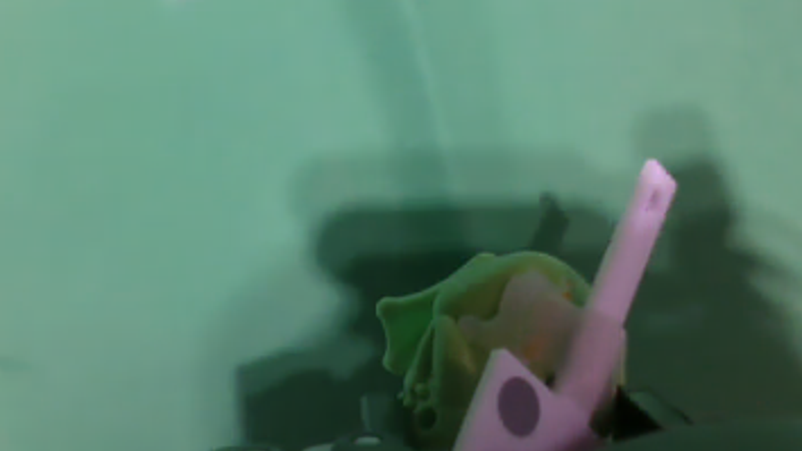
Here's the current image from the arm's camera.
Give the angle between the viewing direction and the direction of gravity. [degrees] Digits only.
13
